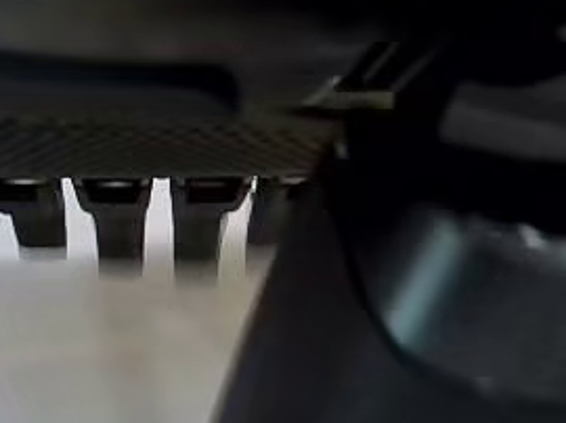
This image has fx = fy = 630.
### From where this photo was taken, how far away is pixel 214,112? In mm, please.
Approximately 66mm

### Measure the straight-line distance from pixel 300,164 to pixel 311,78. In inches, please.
Approximately 1.0in

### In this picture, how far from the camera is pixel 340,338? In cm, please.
Approximately 6.5cm

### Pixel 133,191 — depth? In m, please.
Approximately 0.132m

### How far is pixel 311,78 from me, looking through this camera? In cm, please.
Approximately 6.4cm

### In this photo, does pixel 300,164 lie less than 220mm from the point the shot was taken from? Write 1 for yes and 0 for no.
1

